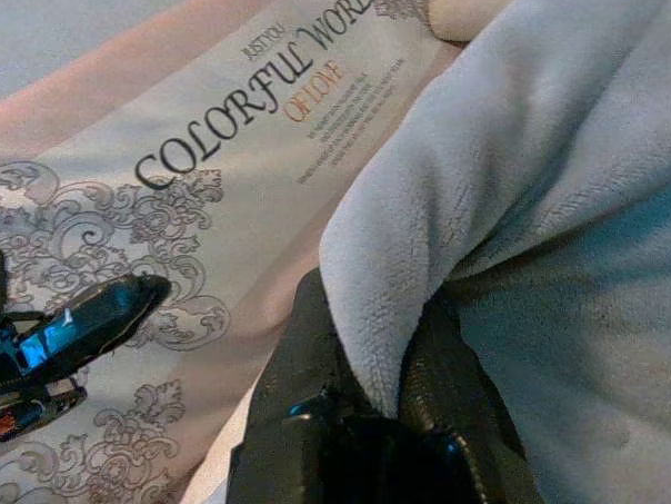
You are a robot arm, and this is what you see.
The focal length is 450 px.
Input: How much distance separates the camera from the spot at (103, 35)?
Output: Somewhere near 677 millimetres.
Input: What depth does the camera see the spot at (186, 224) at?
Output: It's 644 millimetres away.
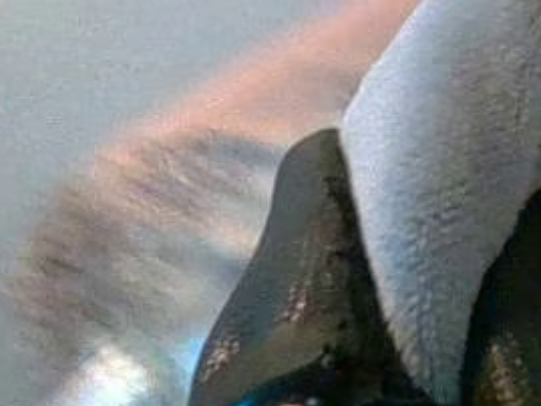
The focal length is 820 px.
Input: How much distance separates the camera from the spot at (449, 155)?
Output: Somewhere near 65 millimetres.
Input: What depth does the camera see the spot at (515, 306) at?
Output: It's 62 millimetres away.
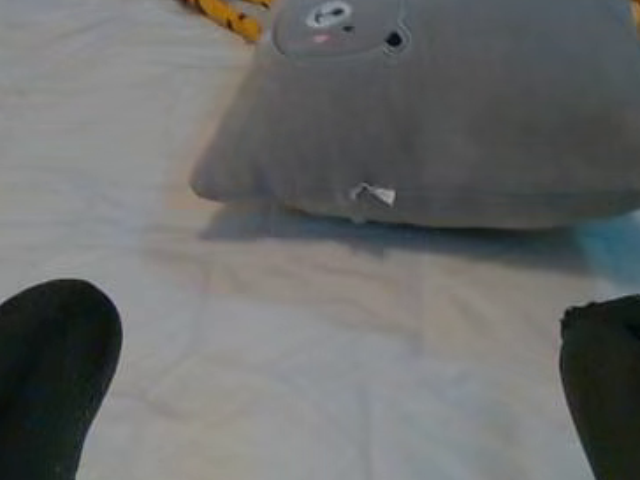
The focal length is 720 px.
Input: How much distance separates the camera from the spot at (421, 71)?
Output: Somewhere near 369 millimetres.
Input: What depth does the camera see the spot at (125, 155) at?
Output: It's 513 millimetres away.
